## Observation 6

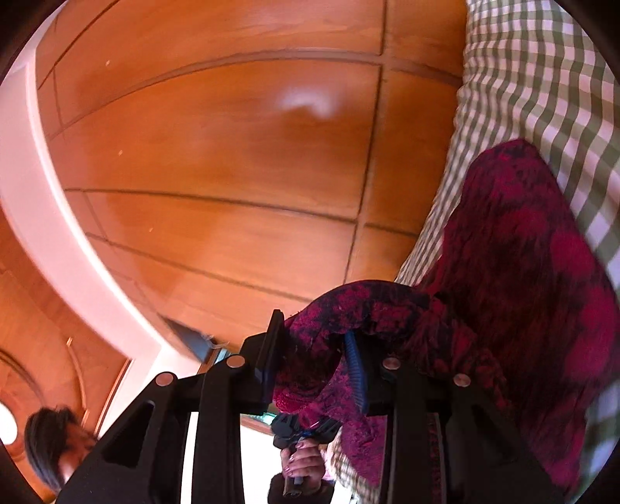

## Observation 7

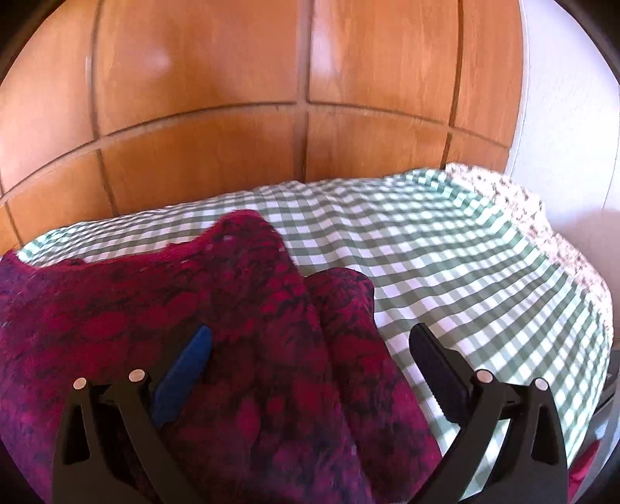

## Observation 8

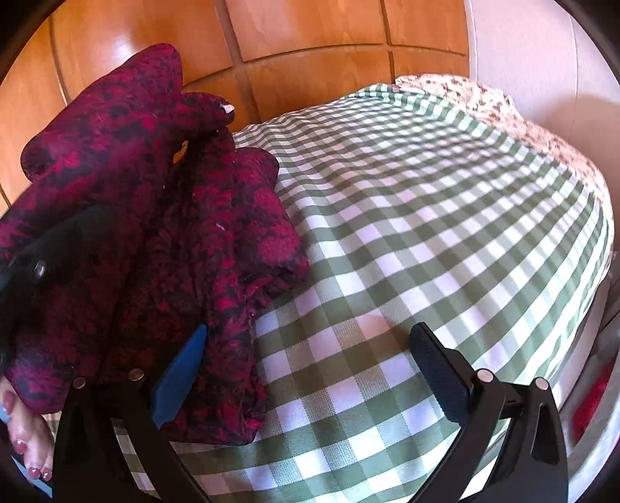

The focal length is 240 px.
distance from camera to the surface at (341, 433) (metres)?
0.088
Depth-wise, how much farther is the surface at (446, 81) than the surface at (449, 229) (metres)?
0.278
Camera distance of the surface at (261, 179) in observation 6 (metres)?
0.538
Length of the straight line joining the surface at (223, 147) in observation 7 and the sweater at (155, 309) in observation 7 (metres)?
0.356
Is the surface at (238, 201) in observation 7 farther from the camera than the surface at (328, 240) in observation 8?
Yes
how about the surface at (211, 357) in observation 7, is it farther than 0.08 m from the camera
Yes
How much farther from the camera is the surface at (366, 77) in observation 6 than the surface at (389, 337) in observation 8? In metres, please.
0.211
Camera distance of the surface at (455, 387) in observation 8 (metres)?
0.066
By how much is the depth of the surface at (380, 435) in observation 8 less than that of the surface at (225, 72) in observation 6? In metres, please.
0.272
